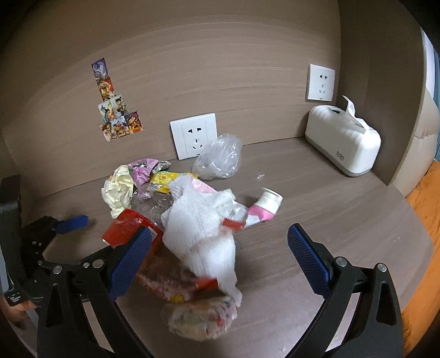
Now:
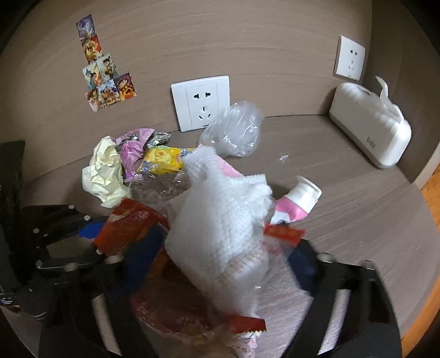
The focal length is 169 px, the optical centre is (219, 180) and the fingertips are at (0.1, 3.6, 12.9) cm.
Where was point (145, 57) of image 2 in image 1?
[150, 99]
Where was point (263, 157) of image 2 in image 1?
[243, 177]
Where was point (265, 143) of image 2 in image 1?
[246, 165]
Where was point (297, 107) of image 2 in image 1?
[276, 133]
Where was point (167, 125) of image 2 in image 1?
[168, 154]
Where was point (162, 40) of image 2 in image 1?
[163, 85]
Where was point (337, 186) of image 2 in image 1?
[308, 194]
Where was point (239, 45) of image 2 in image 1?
[223, 87]
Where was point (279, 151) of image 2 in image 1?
[257, 171]
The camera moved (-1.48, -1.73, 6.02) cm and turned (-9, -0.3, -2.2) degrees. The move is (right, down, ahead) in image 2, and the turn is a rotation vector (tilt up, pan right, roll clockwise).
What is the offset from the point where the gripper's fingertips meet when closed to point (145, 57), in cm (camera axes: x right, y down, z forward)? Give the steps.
Same point in image 1: (150, 99)
Lens distortion: too large to triangulate
Estimated depth ≈ 16.5 cm
Right of the camera ≈ -9.9 cm
Down from the camera ≈ -16.3 cm
Offset = (right, down, depth) − fingertips = (-9.9, -16.3, 16.5) − (0.1, 3.6, 12.9) = (-10.0, -19.9, 3.6) cm
Would closing now pinch that exact spot? no
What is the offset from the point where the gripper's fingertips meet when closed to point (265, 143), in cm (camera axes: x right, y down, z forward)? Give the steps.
Same point in image 1: (246, 165)
Lens distortion: too large to triangulate
Estimated depth ≈ 23.4 cm
Right of the camera ≈ 6.5 cm
Down from the camera ≈ -5.3 cm
Offset = (right, down, depth) − fingertips = (6.5, -5.3, 23.4) − (0.1, 3.6, 12.9) = (6.4, -8.9, 10.5) cm
Would closing now pinch that exact spot? no
